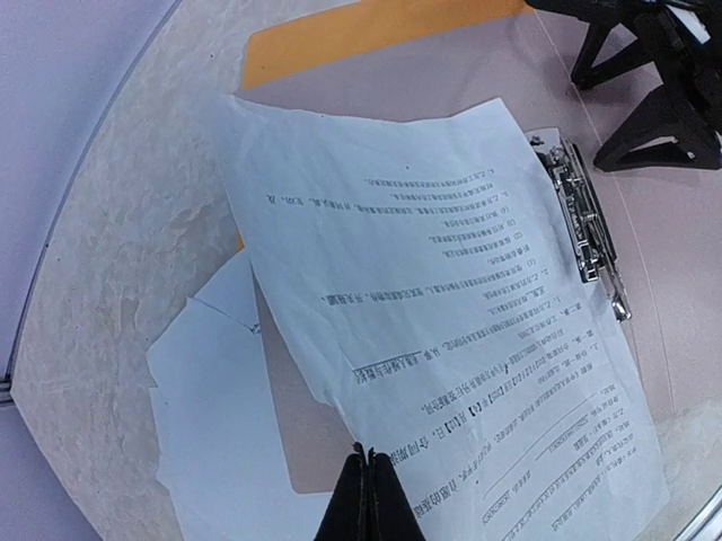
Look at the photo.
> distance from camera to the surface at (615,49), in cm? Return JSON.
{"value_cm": 22.2}
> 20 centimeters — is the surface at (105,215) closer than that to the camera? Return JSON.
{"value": false}
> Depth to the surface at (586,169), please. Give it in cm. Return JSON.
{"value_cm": 21.4}
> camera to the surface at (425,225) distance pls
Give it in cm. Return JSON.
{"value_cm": 21.0}
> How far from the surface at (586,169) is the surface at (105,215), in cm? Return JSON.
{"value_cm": 44.1}
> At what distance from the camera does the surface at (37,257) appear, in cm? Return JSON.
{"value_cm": 42.4}
